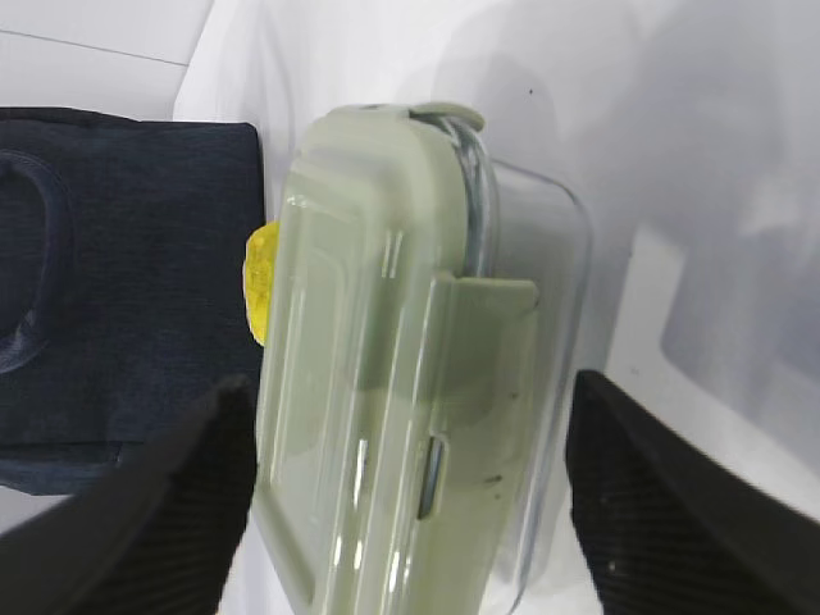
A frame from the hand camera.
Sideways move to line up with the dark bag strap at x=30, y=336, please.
Left: 17.5 centimetres.
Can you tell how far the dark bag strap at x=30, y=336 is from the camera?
Roughly 30.0 centimetres.
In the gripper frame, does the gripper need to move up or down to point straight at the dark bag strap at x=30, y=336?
Down.
